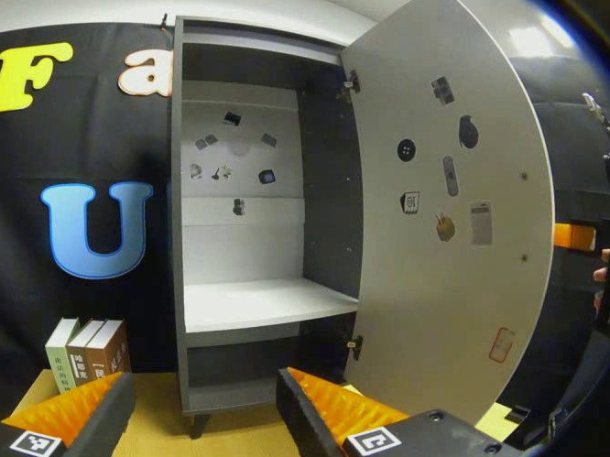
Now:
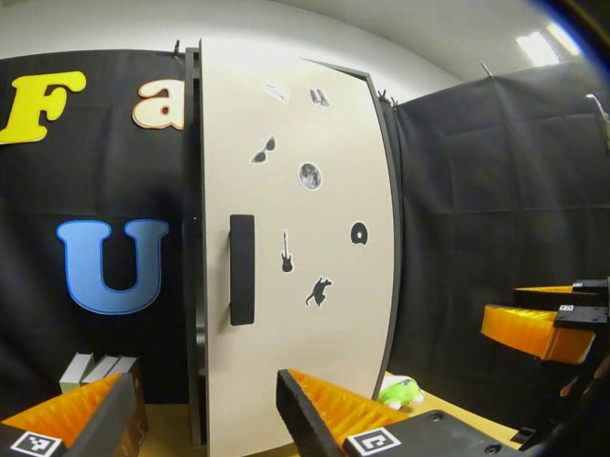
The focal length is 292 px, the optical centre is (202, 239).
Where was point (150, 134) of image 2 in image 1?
[136, 100]
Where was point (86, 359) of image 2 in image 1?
[71, 324]
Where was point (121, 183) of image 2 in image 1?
[106, 147]
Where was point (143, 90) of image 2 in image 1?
[129, 59]
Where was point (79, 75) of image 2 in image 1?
[66, 46]
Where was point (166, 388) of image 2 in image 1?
[152, 355]
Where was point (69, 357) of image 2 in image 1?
[53, 324]
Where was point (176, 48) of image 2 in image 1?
[163, 20]
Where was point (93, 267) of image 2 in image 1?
[78, 231]
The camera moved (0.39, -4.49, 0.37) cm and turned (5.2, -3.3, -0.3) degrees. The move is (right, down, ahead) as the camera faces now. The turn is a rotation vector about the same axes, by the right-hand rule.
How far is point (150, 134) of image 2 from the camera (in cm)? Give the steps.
Match in image 1: (136, 100)
Lens distortion: too large to triangulate
Estimated depth: about 87.1 cm
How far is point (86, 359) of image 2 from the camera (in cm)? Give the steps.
Match in image 1: (71, 324)
Lens distortion: too large to triangulate
Estimated depth: about 57.1 cm
